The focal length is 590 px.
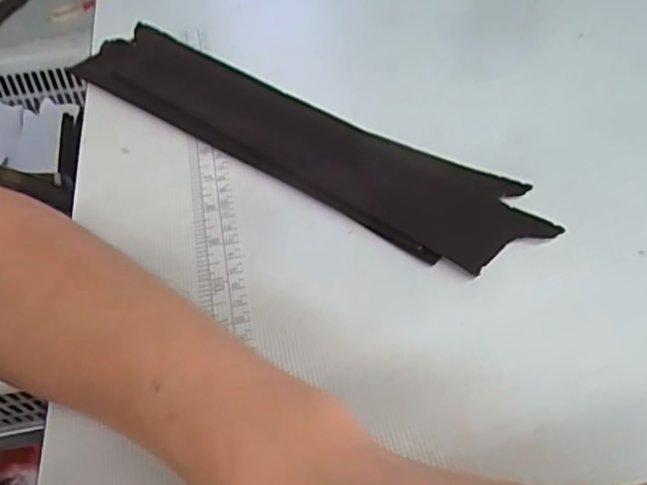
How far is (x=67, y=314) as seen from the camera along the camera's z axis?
0.21 metres

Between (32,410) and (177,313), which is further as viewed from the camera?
(32,410)

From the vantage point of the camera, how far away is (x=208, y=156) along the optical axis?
1.136 feet

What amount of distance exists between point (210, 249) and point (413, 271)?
0.339ft

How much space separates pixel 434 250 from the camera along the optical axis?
28.8 centimetres

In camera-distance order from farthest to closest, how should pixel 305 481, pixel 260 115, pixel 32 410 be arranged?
pixel 32 410 > pixel 260 115 > pixel 305 481

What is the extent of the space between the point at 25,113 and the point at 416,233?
556 mm

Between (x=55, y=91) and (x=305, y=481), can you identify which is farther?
(x=55, y=91)

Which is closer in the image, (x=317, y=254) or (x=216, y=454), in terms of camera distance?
(x=216, y=454)

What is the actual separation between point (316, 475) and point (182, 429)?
4.6 cm

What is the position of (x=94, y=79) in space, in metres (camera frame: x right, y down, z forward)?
(-0.154, -0.110, 0.396)

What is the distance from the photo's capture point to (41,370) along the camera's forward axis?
21.1 centimetres

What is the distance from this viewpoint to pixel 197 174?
1.112ft

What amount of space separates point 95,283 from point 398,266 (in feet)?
0.43

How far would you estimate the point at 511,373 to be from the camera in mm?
240

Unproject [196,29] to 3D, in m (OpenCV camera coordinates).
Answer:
(-0.122, -0.205, 0.566)

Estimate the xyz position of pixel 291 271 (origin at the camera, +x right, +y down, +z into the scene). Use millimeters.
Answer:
(-15, 14, 281)

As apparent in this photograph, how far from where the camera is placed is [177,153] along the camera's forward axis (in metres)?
0.36

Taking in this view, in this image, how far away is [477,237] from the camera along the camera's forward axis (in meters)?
0.29

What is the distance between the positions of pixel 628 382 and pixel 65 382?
21.6 cm

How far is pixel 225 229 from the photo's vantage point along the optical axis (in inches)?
12.12

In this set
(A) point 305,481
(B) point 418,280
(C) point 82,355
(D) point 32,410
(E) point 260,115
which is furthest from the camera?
(D) point 32,410

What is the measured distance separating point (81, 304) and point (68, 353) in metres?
0.02
